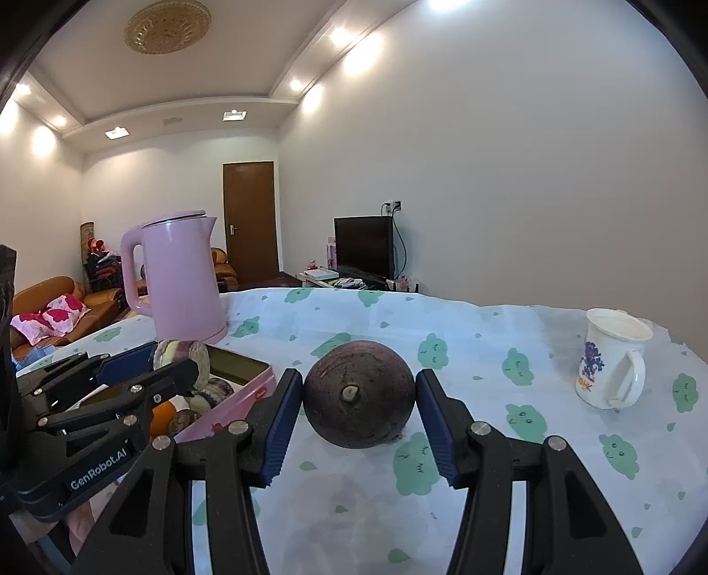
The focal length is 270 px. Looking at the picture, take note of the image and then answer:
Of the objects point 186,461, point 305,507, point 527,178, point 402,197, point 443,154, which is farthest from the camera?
point 402,197

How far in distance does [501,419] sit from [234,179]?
4.635m

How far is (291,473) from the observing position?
18.2 cm

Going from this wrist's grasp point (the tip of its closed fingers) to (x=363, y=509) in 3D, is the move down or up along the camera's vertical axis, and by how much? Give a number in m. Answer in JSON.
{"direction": "down", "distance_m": 0.108}

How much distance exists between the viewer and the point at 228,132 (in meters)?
3.452

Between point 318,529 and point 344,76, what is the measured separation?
3.080 meters

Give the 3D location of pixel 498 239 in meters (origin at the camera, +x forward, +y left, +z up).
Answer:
(1.236, -0.721, 0.333)

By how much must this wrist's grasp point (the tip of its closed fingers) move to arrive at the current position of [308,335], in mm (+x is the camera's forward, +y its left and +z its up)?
(302, 80, -12)

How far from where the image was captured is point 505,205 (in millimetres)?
1155

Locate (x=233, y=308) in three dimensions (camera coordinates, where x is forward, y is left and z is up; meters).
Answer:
(0.504, 0.248, -0.007)

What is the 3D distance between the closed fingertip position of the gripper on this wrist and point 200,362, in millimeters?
110

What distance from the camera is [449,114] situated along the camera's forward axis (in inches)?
49.72

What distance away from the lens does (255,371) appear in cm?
28.1

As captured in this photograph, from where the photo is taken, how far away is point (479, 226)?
1.321 metres

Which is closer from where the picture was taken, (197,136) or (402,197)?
(402,197)

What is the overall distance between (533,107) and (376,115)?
1.316 m

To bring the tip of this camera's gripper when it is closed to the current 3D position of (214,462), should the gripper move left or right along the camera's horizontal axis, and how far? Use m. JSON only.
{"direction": "left", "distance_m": 0.041}

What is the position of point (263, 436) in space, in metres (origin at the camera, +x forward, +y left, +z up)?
(0.074, 0.029, -0.041)

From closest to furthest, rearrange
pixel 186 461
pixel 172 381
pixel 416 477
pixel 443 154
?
pixel 186 461 → pixel 172 381 → pixel 416 477 → pixel 443 154

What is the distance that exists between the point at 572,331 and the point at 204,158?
476.6 centimetres

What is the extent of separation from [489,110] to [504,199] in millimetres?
517

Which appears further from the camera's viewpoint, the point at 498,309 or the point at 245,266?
the point at 245,266

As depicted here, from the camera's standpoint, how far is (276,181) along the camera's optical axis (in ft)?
13.457

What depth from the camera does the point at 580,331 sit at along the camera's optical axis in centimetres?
30.2

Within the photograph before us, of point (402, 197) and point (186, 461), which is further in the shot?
point (402, 197)

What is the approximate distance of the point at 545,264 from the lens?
103.9 centimetres

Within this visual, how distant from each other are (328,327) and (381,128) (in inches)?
77.79
